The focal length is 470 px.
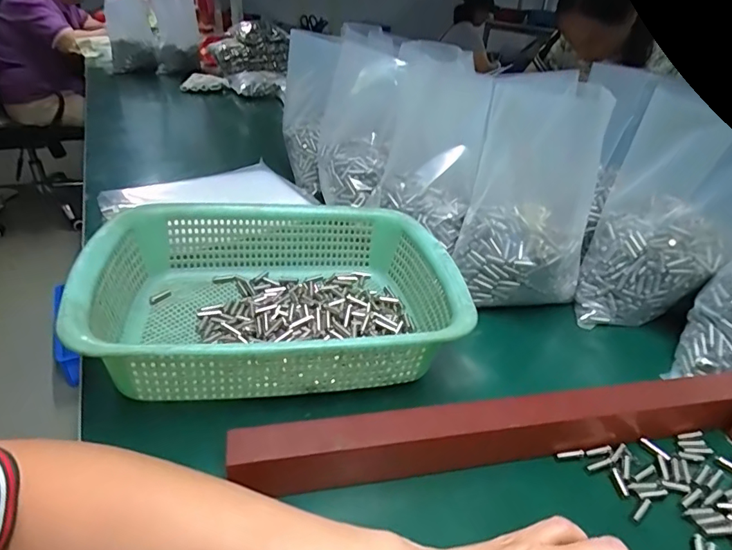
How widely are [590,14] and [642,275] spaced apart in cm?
92.7

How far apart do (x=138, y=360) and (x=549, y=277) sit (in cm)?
36.5

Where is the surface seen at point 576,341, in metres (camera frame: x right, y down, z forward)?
(0.233, 0.073, 0.519)

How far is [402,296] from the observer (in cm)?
48.4

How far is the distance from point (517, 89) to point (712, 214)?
20.9cm

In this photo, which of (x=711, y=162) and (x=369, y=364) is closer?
(x=369, y=364)

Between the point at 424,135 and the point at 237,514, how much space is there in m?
0.419

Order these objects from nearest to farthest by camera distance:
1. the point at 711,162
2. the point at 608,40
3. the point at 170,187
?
the point at 711,162
the point at 170,187
the point at 608,40

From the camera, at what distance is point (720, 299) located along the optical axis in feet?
1.335

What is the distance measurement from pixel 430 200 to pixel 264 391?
290 millimetres

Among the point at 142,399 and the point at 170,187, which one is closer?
the point at 142,399

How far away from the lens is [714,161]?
393 mm

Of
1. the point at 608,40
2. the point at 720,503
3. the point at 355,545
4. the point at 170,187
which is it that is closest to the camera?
the point at 355,545

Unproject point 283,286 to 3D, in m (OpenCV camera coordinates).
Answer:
(-0.085, 0.012, 0.483)

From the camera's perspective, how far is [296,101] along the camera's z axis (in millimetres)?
712

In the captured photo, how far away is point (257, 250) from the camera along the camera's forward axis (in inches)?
19.50

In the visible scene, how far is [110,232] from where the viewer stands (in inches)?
15.51

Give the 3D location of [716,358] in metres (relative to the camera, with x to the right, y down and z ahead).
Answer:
(0.301, 0.071, 0.401)

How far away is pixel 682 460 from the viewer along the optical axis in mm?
338

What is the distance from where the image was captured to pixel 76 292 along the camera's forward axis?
32.4cm

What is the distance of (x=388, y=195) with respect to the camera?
20.56 inches

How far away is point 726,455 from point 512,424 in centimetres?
17.3

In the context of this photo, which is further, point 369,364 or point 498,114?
point 498,114
